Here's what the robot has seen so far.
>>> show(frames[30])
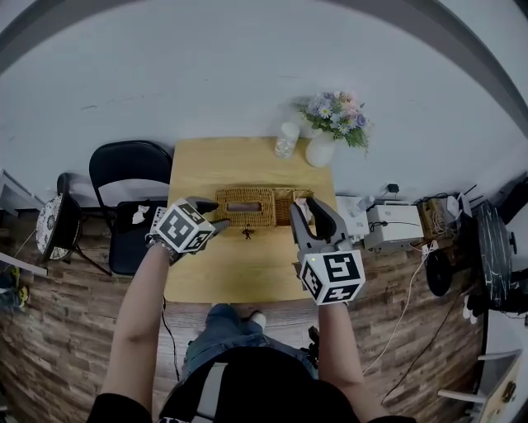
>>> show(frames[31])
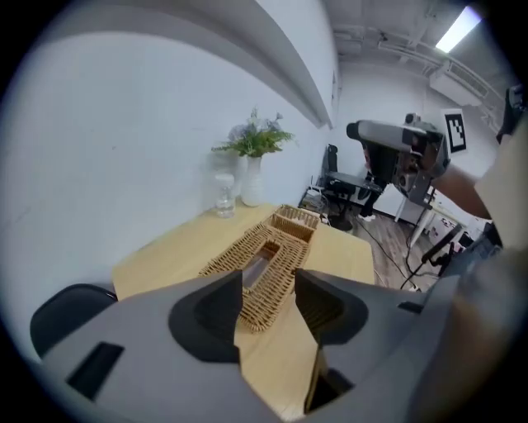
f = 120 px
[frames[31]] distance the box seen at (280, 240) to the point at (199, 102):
46cm
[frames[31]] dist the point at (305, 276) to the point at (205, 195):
45cm
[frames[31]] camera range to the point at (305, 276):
8cm
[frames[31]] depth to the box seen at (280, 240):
25cm
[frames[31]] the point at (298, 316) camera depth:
19cm
